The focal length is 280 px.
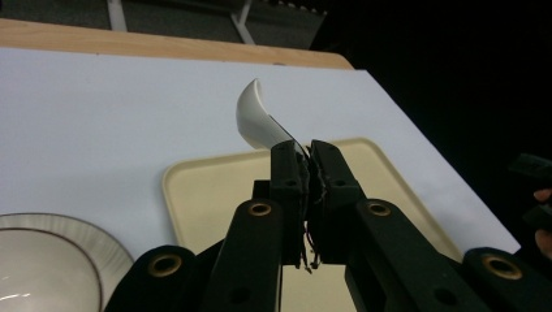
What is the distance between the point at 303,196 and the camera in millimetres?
84

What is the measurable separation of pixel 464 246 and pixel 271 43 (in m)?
1.781

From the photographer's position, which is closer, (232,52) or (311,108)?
(311,108)

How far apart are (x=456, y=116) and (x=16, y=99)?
1111mm

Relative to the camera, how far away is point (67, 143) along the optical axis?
30.5 cm

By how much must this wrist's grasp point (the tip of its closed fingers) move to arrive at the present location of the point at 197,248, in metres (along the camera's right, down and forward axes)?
(-0.089, 0.088, 0.173)

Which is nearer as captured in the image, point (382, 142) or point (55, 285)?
point (55, 285)

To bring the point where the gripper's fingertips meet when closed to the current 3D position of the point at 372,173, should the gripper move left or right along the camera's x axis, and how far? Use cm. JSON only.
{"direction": "right", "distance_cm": 15.4}

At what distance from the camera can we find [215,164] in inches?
14.10

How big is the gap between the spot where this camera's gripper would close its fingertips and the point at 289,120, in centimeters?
37.6

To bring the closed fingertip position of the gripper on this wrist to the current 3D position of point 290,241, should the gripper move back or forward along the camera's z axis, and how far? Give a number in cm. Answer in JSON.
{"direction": "back", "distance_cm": 3.4}

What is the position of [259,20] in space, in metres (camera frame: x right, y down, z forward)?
(-0.112, -1.013, 2.097)

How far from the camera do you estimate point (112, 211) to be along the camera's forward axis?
0.279 m

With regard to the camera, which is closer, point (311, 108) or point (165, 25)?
point (311, 108)

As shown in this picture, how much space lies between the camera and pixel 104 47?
443 mm

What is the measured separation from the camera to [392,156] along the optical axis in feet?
1.740

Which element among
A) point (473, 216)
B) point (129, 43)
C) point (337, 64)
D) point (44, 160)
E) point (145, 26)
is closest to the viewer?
point (44, 160)

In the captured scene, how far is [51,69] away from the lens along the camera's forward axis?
35.8 cm

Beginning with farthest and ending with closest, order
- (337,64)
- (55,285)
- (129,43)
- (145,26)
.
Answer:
(145,26) → (337,64) → (129,43) → (55,285)

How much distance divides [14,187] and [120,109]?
0.464ft

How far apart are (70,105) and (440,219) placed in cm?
56.6

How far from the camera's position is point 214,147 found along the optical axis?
382 millimetres

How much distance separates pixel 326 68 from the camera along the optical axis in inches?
27.39

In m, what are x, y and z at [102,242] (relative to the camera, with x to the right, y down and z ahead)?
(-0.146, 0.074, 0.236)

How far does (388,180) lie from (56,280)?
1.474 ft

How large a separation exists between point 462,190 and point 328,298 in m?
0.404

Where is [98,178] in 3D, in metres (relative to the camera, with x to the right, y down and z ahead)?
(-0.185, 0.024, 0.294)
